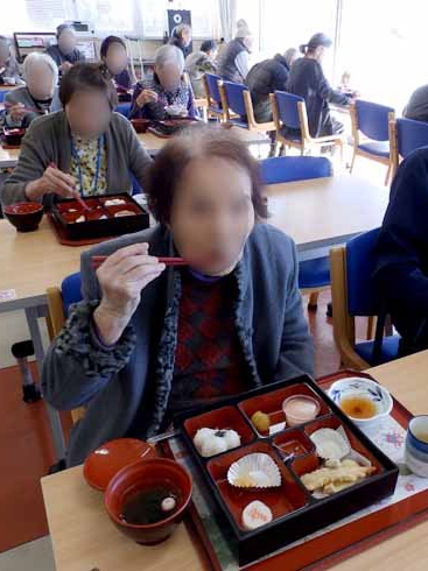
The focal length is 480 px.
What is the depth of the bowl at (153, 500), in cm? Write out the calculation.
Edge pixels: (104, 500), (191, 500)
True size ≈ 12.1 cm
Size in pixels = 191 - 104 = 87 px
Distance = focal length * true size / size in pixels = 480 * 12.1 / 87 = 66.8 cm
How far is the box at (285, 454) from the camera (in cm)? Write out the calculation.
Edge pixels: (211, 520), (372, 441)
True size ≈ 28.5 cm
Size in pixels = sqrt((372 - 211)^2 + (520 - 441)^2) = 179 px
Distance = focal length * true size / size in pixels = 480 * 28.5 / 179 = 76.4 cm
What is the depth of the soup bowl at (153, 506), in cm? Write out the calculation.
Edge pixels: (104, 500), (191, 500)
True size ≈ 12.1 cm
Size in pixels = 191 - 104 = 87 px
Distance = focal length * true size / size in pixels = 480 * 12.1 / 87 = 66.8 cm
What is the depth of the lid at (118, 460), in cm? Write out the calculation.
Edge pixels: (86, 483), (146, 441)
True size ≈ 11.2 cm
Size in pixels = sqrt((146 - 86)^2 + (483 - 441)^2) = 73 px
Distance = focal length * true size / size in pixels = 480 * 11.2 / 73 = 73.6 cm
